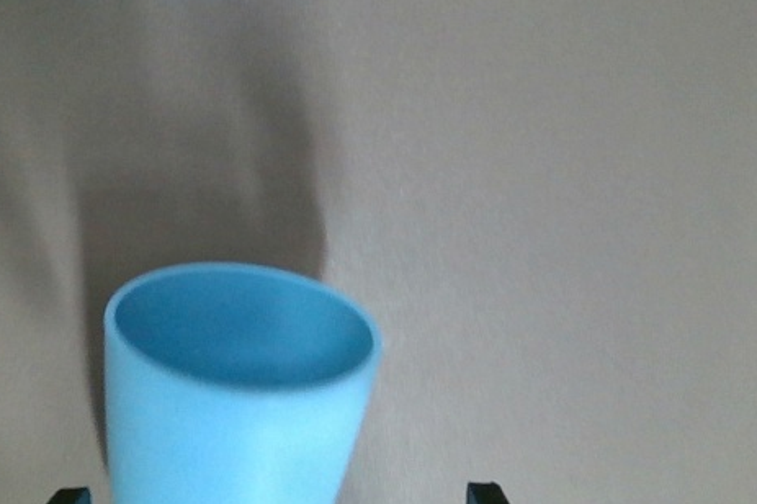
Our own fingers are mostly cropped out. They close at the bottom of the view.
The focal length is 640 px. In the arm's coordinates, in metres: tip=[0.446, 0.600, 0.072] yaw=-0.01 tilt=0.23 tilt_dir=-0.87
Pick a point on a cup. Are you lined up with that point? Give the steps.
Cup: pixel (241, 367)
Going straight down, the gripper lands at: (281, 494)
Gap right in the picture ≈ -0.008 m
Gap up in the picture ≈ 0.015 m
Picture right, in the arm's axes = (cos(yaw), sin(yaw)) = (cos(-0.01), sin(-0.01)) = (1.000, -0.010)
Picture up, in the arm's axes = (-sin(yaw), cos(yaw)) = (0.010, 1.000)
Move = gap right × picture right + gap up × picture up = -0.008 × (1.000, -0.010) + 0.015 × (0.010, 1.000) = (-0.008, 0.015) m
Goal = tip + move = (0.446, 0.600) + (-0.008, 0.015) = (0.438, 0.615) m
Distance to move = √((-0.008)² + 0.015²) = 0.017 m
Lined up (within 0.02 m)? 0.017 < 0.02, so yes
